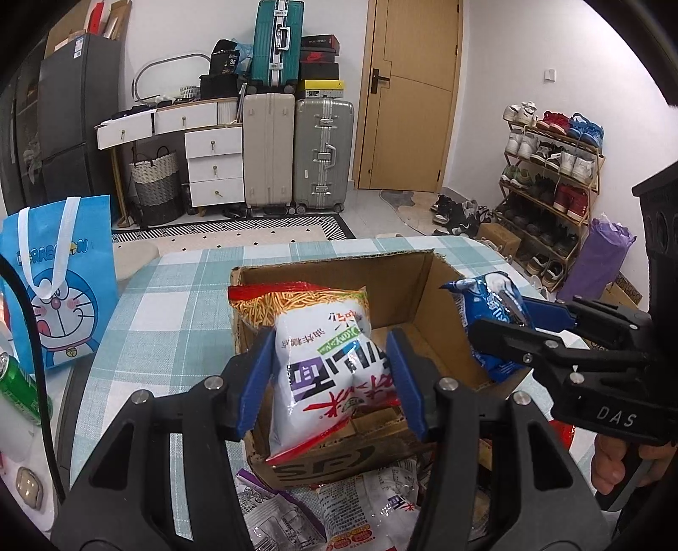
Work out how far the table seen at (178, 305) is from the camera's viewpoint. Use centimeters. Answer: Roughly 38 cm.
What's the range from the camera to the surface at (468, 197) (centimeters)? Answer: It's roughly 269 cm from the lens.
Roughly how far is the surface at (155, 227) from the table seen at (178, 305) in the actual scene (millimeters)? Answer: It's about 1839 mm.
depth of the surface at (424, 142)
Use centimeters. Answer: Somewhere near 268 cm.
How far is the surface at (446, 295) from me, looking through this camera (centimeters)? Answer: Depth: 28 cm.
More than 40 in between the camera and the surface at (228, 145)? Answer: Yes.
